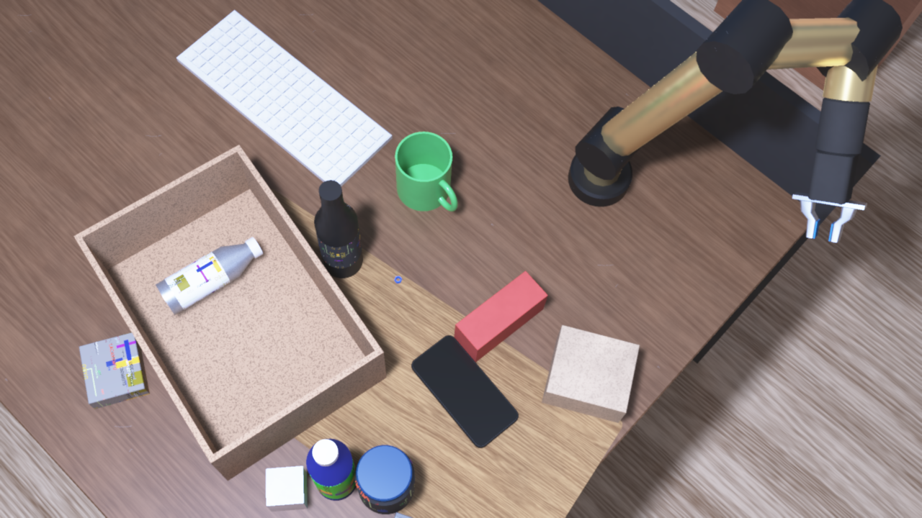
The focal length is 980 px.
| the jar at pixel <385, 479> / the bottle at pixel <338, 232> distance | 1 ft. |
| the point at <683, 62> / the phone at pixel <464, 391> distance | 2 ft. |
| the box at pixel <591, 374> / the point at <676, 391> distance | 3 ft. |
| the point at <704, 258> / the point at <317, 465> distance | 2 ft. |
